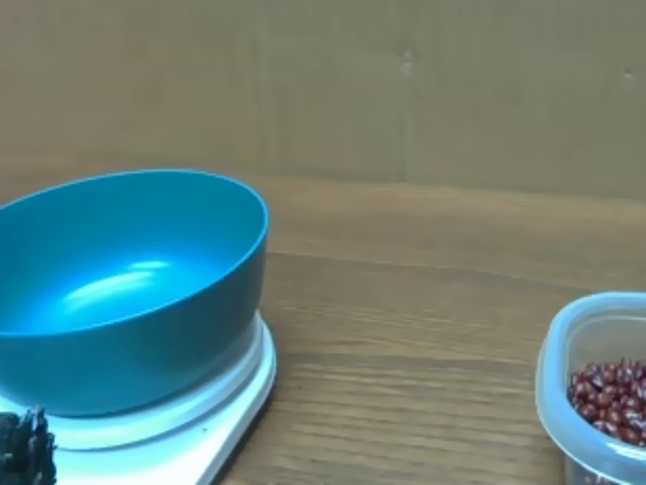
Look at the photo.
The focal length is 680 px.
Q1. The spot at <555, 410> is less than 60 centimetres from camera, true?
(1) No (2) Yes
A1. (2)

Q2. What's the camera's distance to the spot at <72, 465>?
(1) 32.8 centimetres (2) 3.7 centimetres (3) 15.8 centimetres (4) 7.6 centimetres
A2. (1)

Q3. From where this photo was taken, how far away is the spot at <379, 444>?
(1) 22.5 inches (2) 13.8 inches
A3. (2)

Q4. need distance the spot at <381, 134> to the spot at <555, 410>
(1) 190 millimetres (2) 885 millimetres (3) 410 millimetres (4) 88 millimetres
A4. (3)

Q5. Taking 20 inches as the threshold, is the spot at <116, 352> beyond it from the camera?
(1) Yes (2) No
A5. (2)

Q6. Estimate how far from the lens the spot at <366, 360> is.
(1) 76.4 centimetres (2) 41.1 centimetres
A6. (2)

